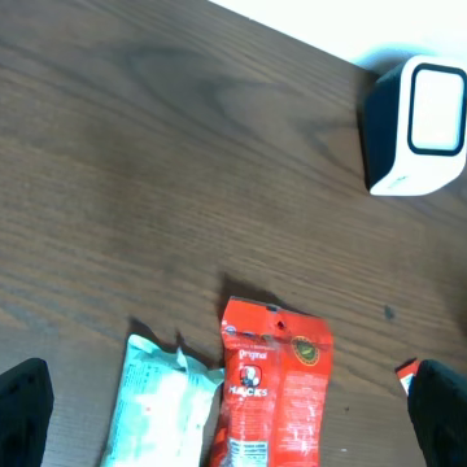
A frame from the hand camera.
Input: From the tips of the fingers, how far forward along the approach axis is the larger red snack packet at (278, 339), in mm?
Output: 209
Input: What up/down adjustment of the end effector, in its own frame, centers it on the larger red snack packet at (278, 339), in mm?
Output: 163 down
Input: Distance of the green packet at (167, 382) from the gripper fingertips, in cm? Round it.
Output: 24
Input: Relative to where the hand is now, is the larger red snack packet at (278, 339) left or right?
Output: right
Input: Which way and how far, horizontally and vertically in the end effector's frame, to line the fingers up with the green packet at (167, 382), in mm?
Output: 45 left; 168 down
